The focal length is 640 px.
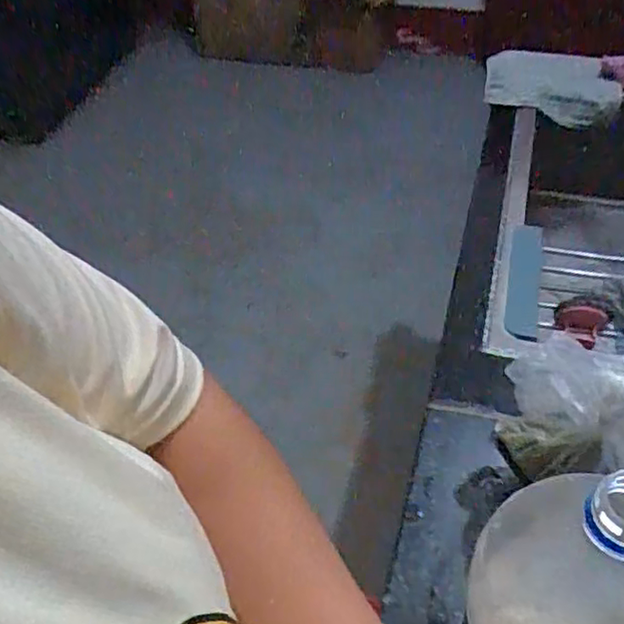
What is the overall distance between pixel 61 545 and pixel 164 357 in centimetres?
11.1

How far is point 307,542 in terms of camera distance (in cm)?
32.4

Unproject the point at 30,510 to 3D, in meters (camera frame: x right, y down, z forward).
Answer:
(-0.087, 0.062, 0.206)

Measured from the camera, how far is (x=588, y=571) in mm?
353

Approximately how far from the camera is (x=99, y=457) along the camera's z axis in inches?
9.27

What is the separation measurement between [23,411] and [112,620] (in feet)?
0.244

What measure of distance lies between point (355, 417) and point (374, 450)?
0.148 ft

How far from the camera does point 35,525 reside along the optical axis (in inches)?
8.09

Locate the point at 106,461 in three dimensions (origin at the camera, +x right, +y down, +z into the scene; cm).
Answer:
(-7.4, 5.4, 23.7)

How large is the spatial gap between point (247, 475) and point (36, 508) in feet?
0.438

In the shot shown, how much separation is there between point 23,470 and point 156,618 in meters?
0.068

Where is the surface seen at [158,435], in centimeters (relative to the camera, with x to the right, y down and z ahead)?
(-7.3, 6.0, 31.1)

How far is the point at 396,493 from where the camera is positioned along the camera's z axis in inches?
23.48

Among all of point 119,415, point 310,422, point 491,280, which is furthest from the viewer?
point 491,280

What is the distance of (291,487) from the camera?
13.27 inches

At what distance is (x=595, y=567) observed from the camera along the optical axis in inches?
13.82

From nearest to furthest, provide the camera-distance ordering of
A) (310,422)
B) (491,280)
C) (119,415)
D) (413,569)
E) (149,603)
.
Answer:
(149,603)
(119,415)
(413,569)
(310,422)
(491,280)

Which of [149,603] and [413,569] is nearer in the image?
[149,603]

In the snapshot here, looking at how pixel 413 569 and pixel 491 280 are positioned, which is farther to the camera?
pixel 491 280

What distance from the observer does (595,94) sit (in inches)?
40.63

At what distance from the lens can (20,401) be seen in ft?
0.714

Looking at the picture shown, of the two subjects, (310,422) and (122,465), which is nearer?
(122,465)

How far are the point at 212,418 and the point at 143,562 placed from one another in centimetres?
11.3
